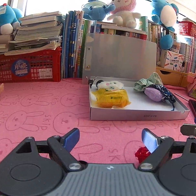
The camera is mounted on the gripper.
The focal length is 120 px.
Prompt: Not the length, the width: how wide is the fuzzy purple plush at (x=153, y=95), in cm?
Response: My estimate is 3.9 cm.

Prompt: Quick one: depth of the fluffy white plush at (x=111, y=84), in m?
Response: Around 0.388 m.

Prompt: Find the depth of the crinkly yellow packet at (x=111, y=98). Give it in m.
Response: 0.314 m.

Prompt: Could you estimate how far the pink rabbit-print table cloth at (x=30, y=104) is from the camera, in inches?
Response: Looks like 11.8 in.

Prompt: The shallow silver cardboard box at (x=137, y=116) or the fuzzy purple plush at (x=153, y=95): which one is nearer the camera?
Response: The shallow silver cardboard box, by the look of it.

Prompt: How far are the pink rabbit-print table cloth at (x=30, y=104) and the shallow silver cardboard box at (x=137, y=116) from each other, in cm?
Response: Straight line: 30.3 cm.

